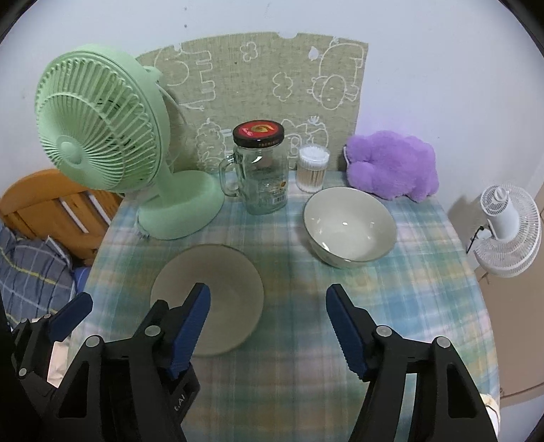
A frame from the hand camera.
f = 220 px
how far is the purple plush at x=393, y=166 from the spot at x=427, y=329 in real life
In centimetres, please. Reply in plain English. The vector from the spot at x=427, y=329 to the purple plush at x=393, y=166 has a length of 28.5 centimeters.
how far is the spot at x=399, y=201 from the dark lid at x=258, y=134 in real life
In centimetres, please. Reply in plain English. The vector from the dark lid at x=258, y=134 to the spot at x=399, y=201 has a length of 30.9 centimeters.
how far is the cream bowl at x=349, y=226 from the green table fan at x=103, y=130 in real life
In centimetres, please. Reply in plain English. The vector from the green table fan at x=103, y=130 to the cream bowl at x=349, y=226 has a length of 33.0 centimeters.
